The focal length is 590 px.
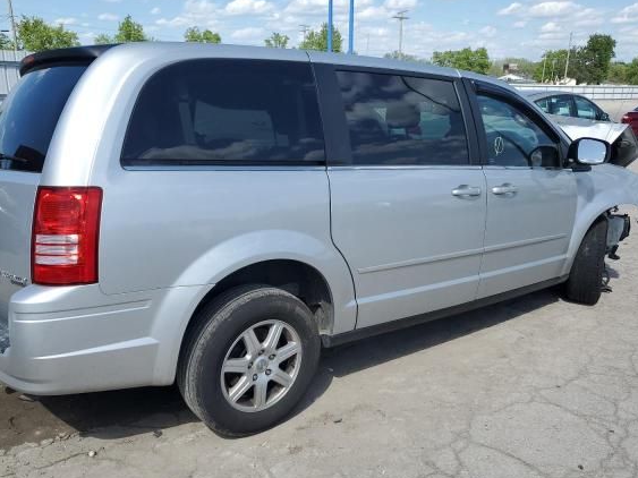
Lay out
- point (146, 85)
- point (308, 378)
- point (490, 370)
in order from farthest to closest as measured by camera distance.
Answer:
point (490, 370) → point (308, 378) → point (146, 85)

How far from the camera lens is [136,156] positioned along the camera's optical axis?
99.2 inches

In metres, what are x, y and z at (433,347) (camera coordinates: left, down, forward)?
(-0.81, 0.77, 4.22)

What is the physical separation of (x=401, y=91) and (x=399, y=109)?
0.40 ft

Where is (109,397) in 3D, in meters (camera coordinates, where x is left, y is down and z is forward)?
(1.22, 0.92, 3.41)

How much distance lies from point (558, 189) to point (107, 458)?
3515mm

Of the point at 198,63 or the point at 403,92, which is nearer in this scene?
the point at 198,63

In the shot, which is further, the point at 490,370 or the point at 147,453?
the point at 490,370

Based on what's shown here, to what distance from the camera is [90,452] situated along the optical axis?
286 cm

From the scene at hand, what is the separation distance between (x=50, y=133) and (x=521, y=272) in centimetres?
326

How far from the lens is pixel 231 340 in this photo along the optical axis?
9.18 ft

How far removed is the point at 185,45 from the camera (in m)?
2.79

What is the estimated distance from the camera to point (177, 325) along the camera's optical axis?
265 cm

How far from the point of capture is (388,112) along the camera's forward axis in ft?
11.4

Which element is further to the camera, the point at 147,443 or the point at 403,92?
the point at 403,92

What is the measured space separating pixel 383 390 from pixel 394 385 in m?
0.10

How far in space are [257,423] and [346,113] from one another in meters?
1.71

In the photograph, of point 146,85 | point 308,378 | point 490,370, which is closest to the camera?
point 146,85

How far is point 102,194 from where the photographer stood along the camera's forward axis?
2404mm

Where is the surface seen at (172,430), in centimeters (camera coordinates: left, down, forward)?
(76, 100, 306)

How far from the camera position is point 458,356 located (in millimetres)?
4061

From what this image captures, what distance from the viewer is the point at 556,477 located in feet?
8.99

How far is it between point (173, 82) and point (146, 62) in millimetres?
140
